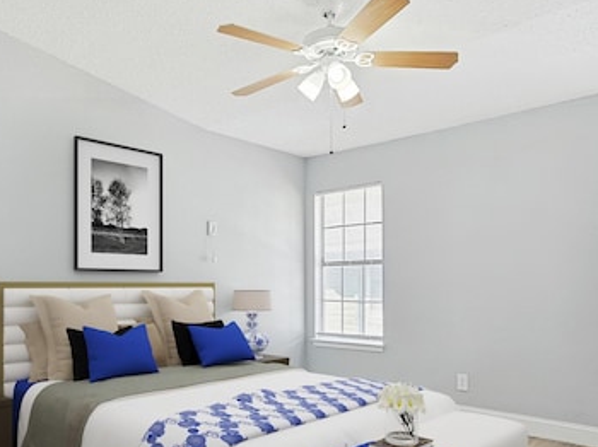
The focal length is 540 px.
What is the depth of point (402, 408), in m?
2.23
